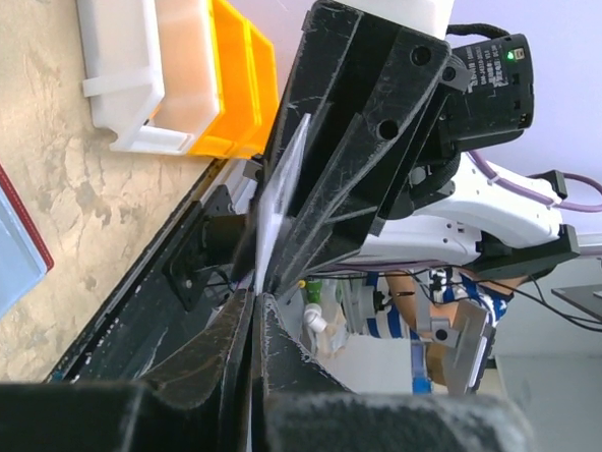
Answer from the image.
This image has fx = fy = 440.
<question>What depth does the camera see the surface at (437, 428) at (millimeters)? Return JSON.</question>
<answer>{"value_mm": 32}</answer>
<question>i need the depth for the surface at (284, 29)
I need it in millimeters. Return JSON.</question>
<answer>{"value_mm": 677}</answer>
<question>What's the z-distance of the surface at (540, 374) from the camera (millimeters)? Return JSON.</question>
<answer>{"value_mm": 3164}</answer>
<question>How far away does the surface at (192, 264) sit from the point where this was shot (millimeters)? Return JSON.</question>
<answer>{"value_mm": 520}</answer>
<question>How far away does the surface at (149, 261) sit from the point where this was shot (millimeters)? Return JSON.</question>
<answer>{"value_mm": 453}</answer>
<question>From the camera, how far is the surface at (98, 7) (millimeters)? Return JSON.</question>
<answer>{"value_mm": 370}</answer>
